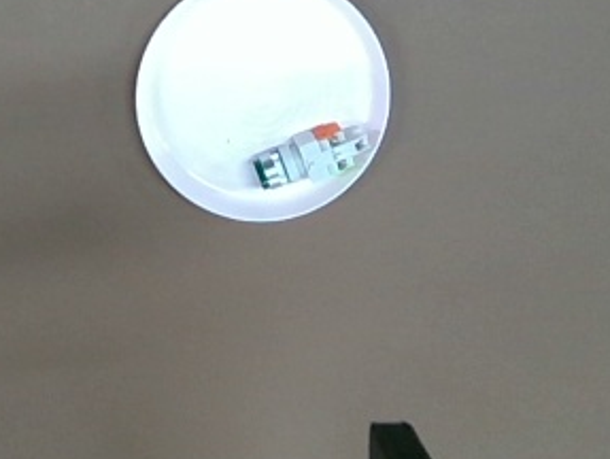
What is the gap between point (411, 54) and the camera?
0.616 metres

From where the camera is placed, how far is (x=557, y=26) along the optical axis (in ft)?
2.053

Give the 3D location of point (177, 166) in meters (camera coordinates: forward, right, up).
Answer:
(0.606, -0.095, 0.046)

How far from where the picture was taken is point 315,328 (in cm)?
67.4

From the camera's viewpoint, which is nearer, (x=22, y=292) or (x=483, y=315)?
(x=22, y=292)

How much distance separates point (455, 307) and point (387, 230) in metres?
0.086

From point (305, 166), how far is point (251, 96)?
6.5 cm

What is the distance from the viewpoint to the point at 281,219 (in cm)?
62.3

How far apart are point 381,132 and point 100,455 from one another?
34.8 cm

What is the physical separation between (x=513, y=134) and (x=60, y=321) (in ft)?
1.241

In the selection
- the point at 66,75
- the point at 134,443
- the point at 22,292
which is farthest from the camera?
the point at 134,443

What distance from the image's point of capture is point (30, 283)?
24.72 inches

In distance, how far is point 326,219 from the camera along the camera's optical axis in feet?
2.121

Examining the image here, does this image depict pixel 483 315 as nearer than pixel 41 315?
No

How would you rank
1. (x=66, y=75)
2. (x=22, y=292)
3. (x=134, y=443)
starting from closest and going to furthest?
(x=66, y=75) < (x=22, y=292) < (x=134, y=443)

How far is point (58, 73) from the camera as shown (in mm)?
581

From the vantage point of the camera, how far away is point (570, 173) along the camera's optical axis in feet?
2.176

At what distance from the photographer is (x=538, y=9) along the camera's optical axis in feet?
2.032

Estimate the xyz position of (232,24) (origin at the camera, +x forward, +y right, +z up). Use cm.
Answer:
(58.5, -5.2, 14.8)

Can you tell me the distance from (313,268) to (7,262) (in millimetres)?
239

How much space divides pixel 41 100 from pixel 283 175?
18.8 centimetres

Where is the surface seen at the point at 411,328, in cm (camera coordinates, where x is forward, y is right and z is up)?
(68.5, 8.2, -7.7)
